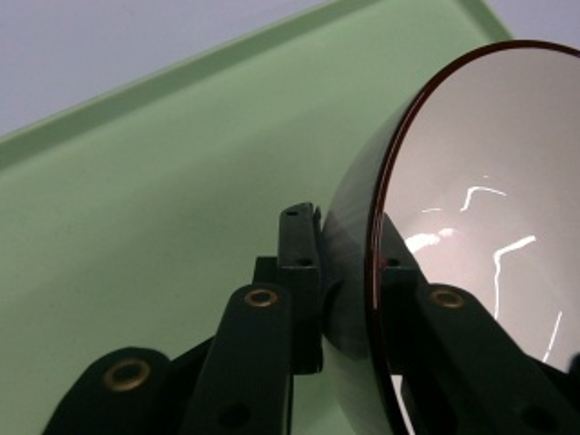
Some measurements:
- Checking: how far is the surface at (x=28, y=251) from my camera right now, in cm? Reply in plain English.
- The depth is 15.7 centimetres.
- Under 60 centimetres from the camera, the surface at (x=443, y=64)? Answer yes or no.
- Yes
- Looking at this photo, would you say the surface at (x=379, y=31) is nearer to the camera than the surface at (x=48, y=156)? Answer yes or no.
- No
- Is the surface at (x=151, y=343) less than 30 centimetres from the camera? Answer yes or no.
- Yes
